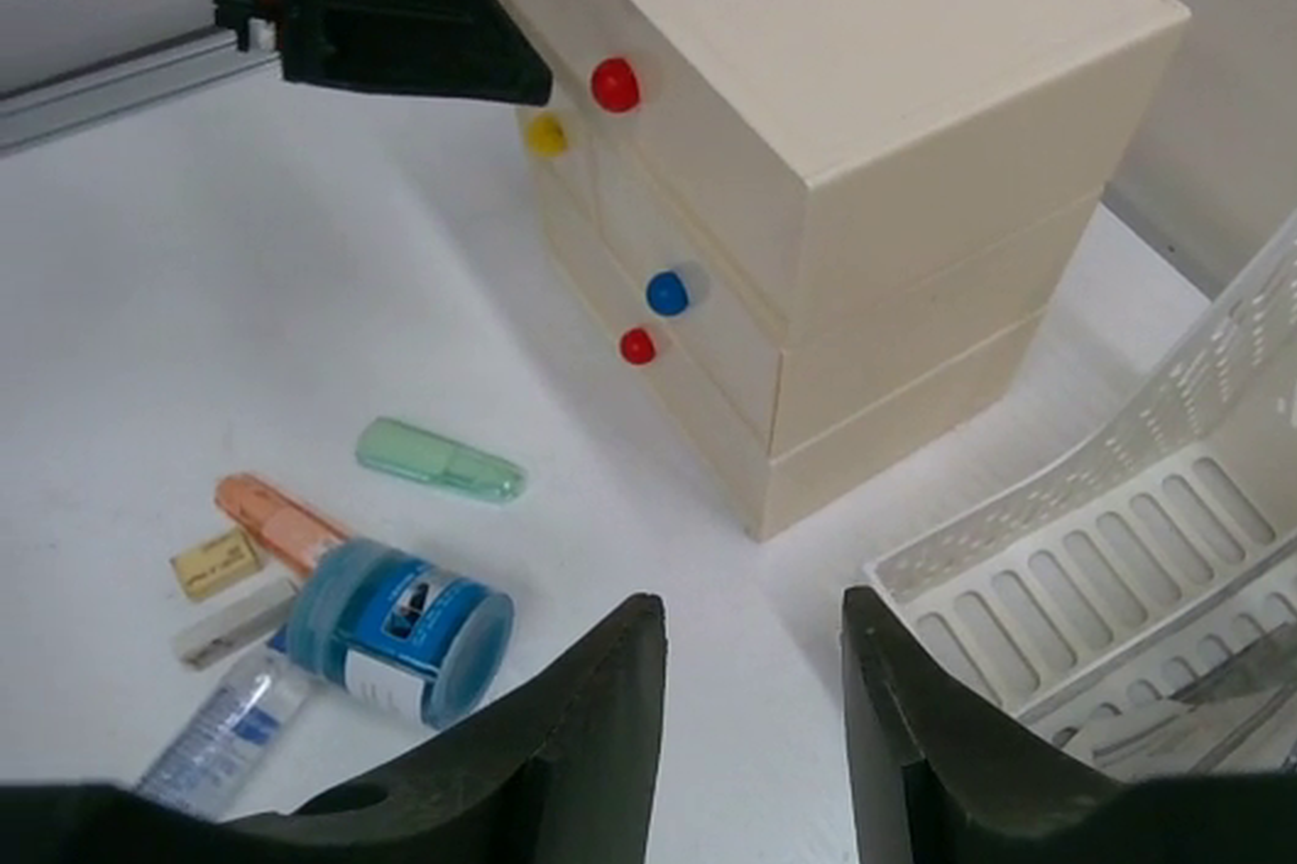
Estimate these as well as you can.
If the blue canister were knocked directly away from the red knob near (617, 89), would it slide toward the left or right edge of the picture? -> left
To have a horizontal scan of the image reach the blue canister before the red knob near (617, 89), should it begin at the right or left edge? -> left
